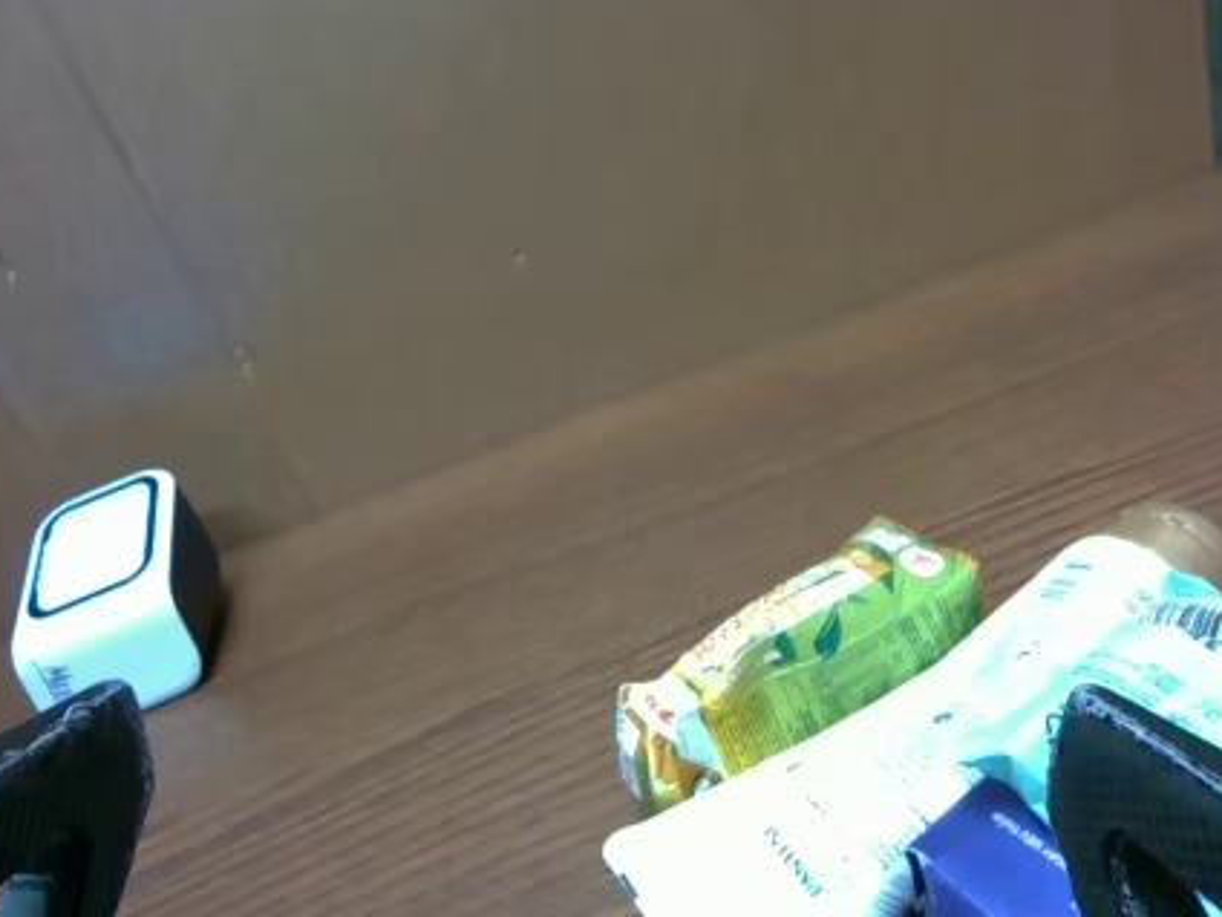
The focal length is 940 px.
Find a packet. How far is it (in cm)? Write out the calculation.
Position in the image: (868, 615)
Opposite edges: (623, 777), (959, 554)
Apparent size = sqrt((959 - 623)^2 + (777 - 554)^2) = 403 px
True size: about 13.6 cm
Distance = focal length * true size / apparent size = 940 * 13.6 / 403 = 31.7 cm
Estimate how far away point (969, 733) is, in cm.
24.6
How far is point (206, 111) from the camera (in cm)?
55.9
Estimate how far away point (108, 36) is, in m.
0.54
